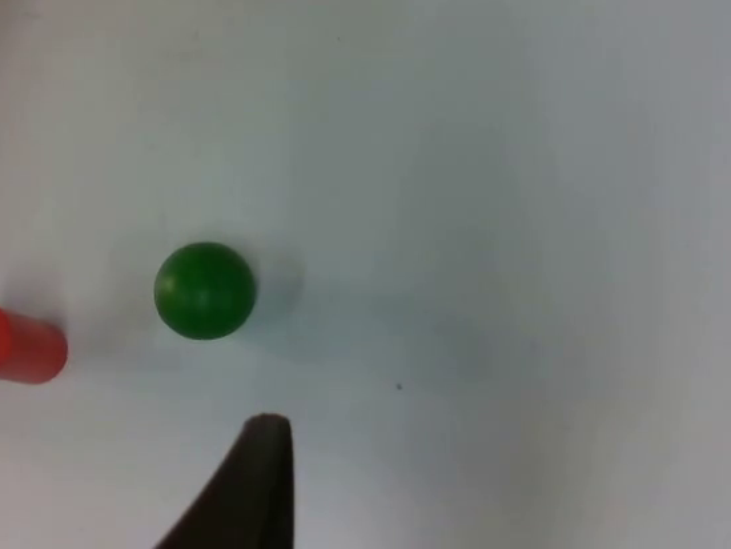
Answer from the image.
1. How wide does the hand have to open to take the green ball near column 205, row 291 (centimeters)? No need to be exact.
around 4 cm
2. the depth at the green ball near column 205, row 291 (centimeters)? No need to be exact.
around 34 cm
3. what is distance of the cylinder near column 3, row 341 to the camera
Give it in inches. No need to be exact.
around 13 in
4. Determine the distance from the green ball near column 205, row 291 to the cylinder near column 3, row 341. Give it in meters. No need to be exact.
around 0.08 m
